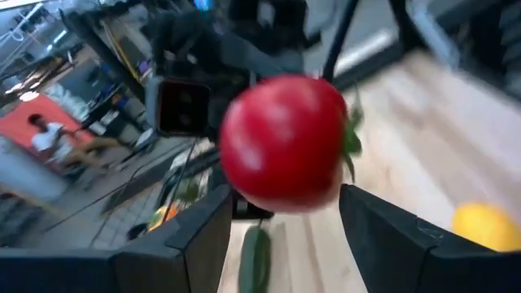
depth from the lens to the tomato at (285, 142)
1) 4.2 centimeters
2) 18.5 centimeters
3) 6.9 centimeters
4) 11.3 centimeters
4) 11.3 centimeters
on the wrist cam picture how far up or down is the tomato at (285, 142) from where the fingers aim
Up: 1.9 centimeters
